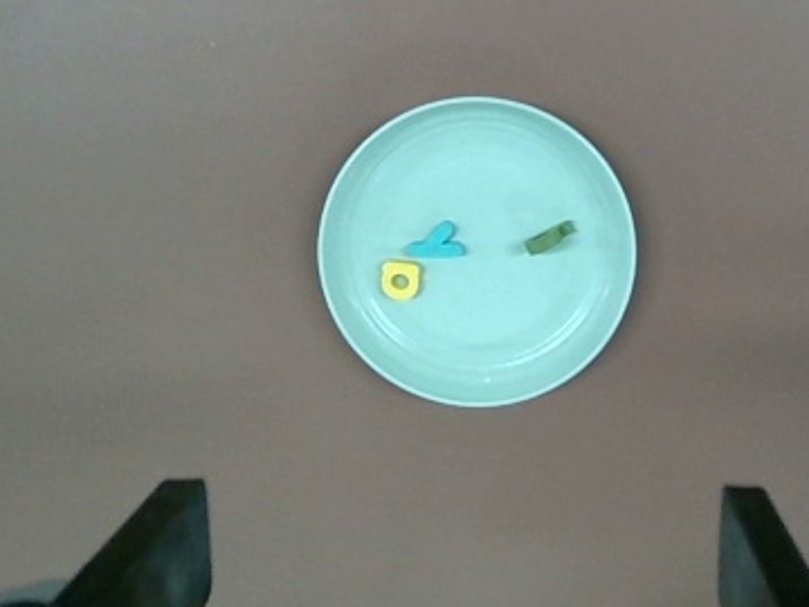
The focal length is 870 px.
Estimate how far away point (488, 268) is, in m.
0.566
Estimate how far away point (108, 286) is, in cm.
57.3
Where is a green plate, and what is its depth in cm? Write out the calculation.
Position in the image: (477, 345)
Edges: (317, 251), (637, 251)
Size in the image = 637 - 317 = 320 px
Actual size ≈ 20.1 cm
Depth = focal length × actual size / size in the image = 870 × 20.1 / 320 = 54.6 cm
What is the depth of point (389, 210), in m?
0.558
